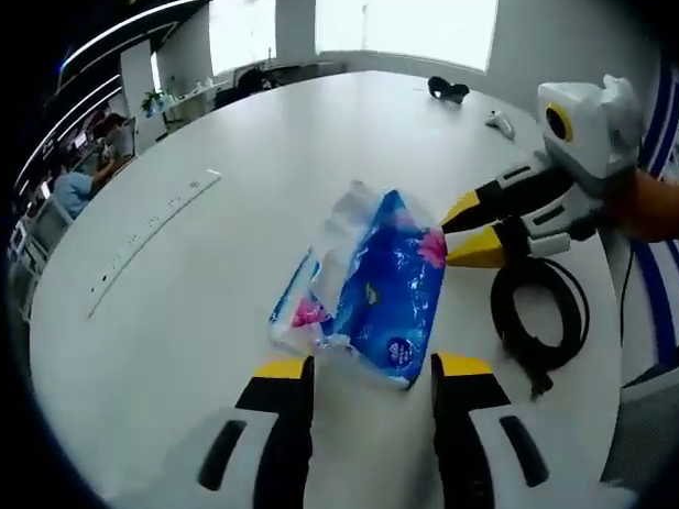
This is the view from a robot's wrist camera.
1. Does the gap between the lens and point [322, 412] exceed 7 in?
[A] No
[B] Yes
[A] No
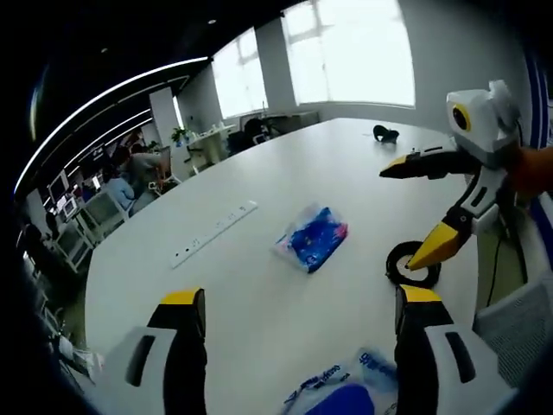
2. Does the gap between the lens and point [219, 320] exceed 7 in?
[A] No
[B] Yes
[B] Yes
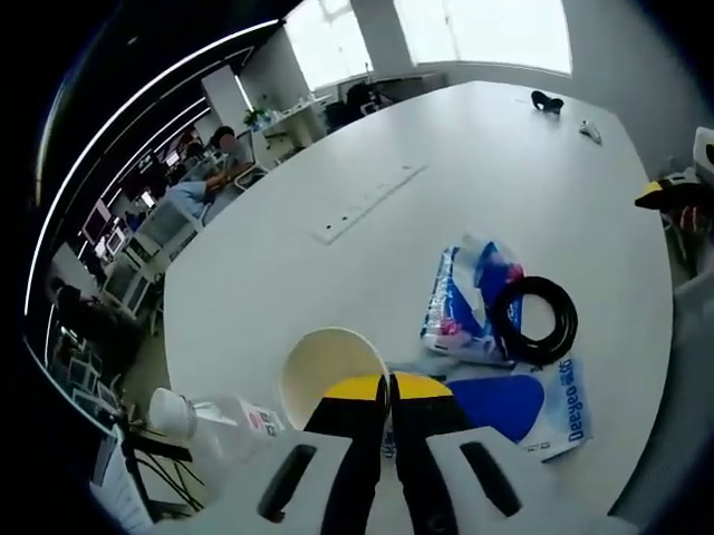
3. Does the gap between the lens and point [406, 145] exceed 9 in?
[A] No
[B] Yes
[B] Yes
